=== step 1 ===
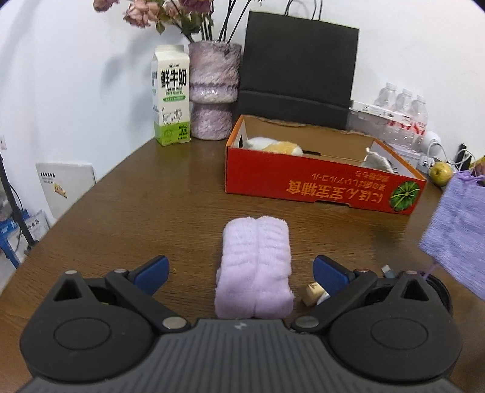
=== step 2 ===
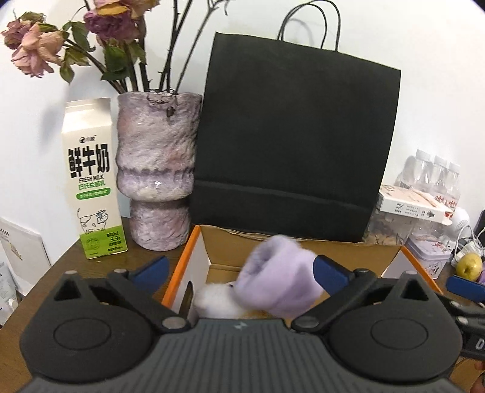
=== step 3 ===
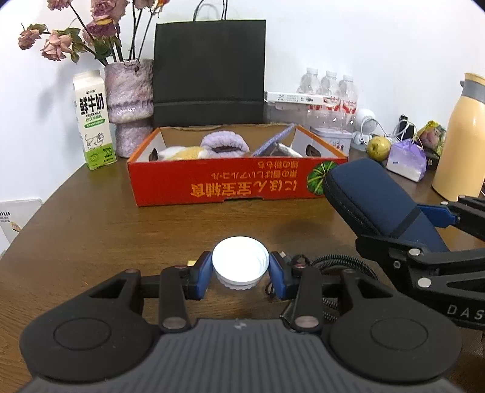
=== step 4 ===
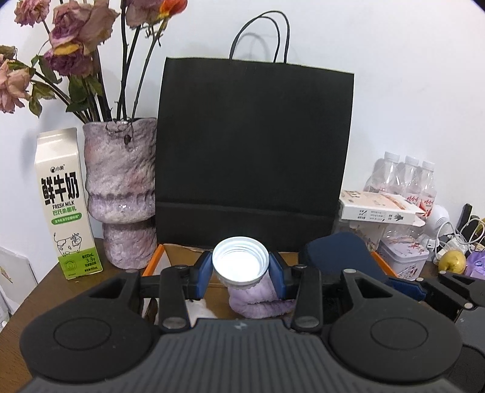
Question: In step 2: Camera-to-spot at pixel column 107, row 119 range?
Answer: 0.246 meters

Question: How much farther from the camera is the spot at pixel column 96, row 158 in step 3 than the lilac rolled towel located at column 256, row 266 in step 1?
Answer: 0.294 meters

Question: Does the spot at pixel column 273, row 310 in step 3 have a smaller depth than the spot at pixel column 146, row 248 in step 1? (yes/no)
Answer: yes

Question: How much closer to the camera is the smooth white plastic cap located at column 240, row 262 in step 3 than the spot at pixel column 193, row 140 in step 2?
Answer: 0.151 meters

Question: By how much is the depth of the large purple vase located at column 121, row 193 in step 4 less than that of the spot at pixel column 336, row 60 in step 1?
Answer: 0.114 meters

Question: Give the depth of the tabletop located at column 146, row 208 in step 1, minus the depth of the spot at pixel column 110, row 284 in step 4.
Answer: 0.203 meters

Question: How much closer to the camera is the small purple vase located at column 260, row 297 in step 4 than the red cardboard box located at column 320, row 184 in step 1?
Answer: 0.044 meters

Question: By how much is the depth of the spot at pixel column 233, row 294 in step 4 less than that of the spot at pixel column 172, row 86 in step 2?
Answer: 0.081 meters

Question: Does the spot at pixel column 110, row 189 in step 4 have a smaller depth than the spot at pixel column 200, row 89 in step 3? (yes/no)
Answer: yes

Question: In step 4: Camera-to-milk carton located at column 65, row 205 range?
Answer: 0.253 meters

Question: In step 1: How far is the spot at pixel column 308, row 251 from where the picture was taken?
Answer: 0.239 meters

